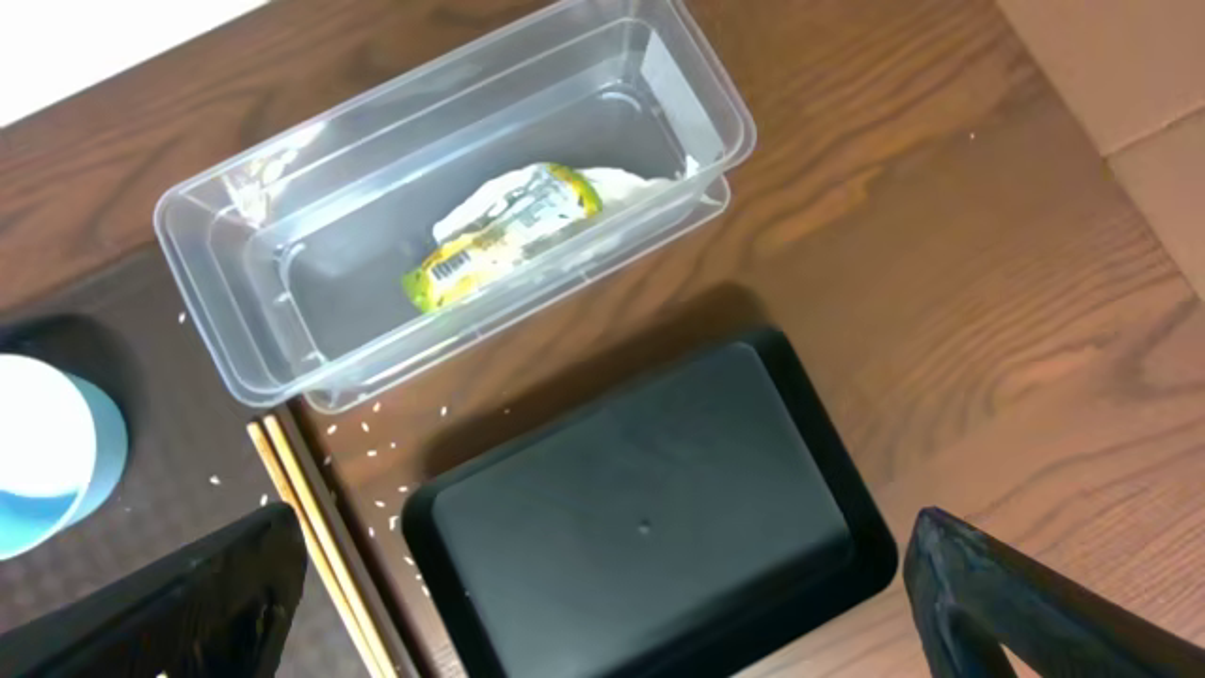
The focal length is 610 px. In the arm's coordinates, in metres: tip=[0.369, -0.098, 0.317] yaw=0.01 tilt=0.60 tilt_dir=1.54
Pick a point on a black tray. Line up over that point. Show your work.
Black tray: pixel (659, 535)
Spot straight below the gripper: (585, 470)
Error right in the picture ≈ 0.051 m
Error up in the picture ≈ -0.043 m
Picture right, in the arm's axes = (cos(yaw), sin(yaw)) = (cos(0.01), sin(0.01)) = (1.000, 0.010)
Picture up, in the arm's axes = (-sin(yaw), cos(yaw)) = (-0.010, 1.000)
Move = error right × picture right + error up × picture up = 0.051 × (1.000, 0.010) + (-0.043) × (-0.010, 1.000) = (0.051, -0.042) m
Goal = tip + move = (0.369, -0.098) + (0.051, -0.042) = (0.420, -0.140) m
Length of the move = √(0.051² + (-0.042)²) = 0.066 m
Already lined up (within 0.02 m)? 0.066 ≥ 0.02, so no
